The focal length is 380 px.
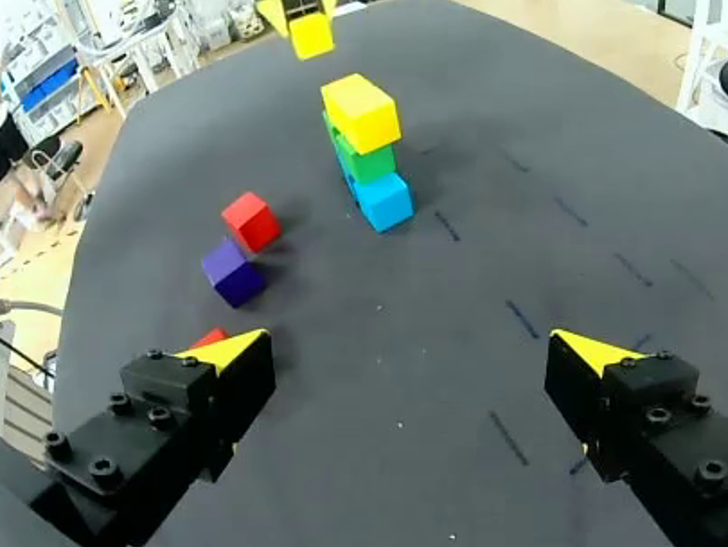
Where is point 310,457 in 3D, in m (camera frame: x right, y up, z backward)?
(-0.033, -0.103, -0.193)

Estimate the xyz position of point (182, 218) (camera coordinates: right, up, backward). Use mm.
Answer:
(-181, 46, -344)

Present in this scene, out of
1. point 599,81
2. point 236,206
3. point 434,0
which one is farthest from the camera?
point 434,0

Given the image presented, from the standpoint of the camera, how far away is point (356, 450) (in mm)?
190

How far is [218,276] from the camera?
0.808 ft

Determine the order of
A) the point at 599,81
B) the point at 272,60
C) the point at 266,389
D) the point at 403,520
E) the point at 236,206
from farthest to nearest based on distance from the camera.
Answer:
the point at 272,60 > the point at 599,81 > the point at 236,206 > the point at 403,520 > the point at 266,389

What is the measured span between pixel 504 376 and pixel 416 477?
0.238 feet

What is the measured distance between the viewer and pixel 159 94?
0.60 meters

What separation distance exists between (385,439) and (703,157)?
0.35 meters

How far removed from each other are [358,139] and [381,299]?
4.01 inches

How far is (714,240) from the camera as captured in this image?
0.19 metres

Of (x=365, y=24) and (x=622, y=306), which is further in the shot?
(x=365, y=24)

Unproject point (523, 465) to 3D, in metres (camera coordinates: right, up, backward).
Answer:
(0.075, -0.101, -0.163)

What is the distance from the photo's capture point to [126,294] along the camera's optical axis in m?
0.30

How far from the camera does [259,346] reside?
0.346ft

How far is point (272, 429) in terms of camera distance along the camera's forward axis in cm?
20.7

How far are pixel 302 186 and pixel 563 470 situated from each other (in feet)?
0.95

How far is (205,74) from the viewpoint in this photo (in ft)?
1.95

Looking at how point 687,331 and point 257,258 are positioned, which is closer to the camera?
point 687,331

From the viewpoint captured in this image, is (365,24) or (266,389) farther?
(365,24)

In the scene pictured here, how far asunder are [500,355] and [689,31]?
3483 mm

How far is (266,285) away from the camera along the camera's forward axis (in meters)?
0.27

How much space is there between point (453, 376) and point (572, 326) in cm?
7.5
